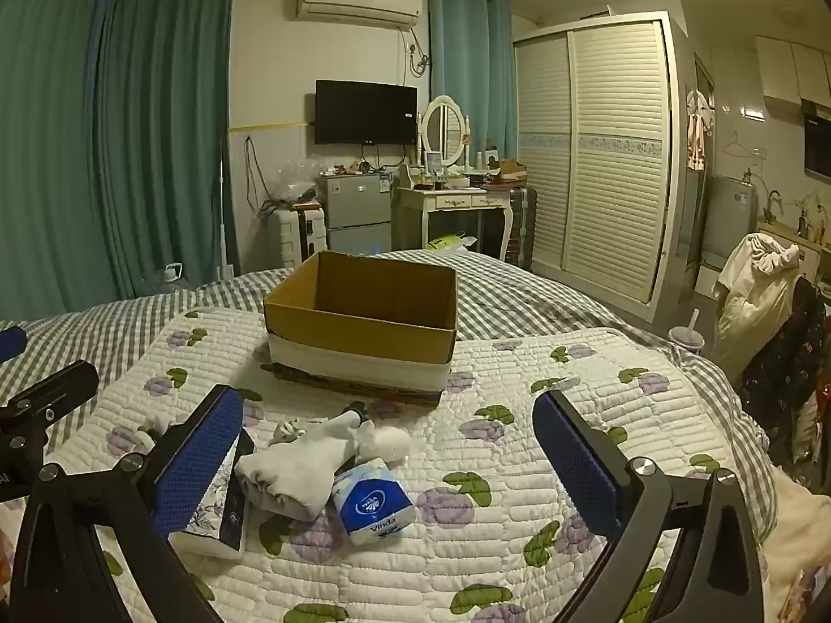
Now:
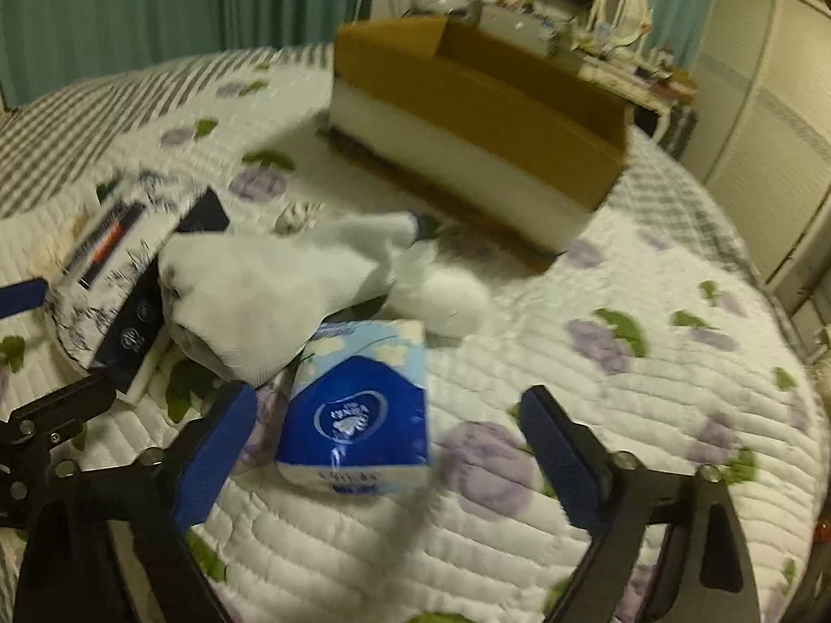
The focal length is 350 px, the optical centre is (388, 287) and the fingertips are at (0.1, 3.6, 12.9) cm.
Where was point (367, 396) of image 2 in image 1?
[374, 493]
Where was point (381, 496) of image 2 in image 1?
[401, 538]
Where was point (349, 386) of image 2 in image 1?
[364, 493]
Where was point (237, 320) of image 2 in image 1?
[303, 485]
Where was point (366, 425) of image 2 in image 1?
[379, 504]
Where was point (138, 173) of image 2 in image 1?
[167, 425]
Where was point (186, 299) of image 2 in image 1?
[276, 483]
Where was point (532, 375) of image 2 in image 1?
[448, 460]
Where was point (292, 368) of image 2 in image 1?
[329, 502]
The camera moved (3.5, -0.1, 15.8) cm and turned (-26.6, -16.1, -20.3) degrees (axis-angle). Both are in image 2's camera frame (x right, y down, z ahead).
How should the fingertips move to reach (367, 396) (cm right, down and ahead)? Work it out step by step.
In image 1: (374, 493)
Lens distortion: too large to triangulate
Estimated depth ~ 11.8 cm
Right of the camera = (x - centre x) * depth / focal length = (367 - 388) * 11.8 / 350 = -0.7 cm
Down from the camera = (y - centre y) * depth / focal length = (396 - 287) * 11.8 / 350 = 3.7 cm
Offset = (right, down, depth) - fingertips = (-0.7, 3.7, 11.8) - (0.1, 3.6, 12.9) = (-0.8, 0.1, -1.1) cm
Between the fingers? yes
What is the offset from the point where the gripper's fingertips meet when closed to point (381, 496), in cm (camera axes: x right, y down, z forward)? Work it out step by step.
In image 1: (401, 538)
Lens distortion: too large to triangulate
Estimated depth ~ 12.0 cm
Right of the camera ~ -0.3 cm
Down from the camera ~ 8.2 cm
Offset = (right, down, depth) - fingertips = (-0.3, 8.2, 12.0) - (0.1, 3.6, 12.9) = (-0.4, 4.6, -0.9) cm
Between the fingers? no
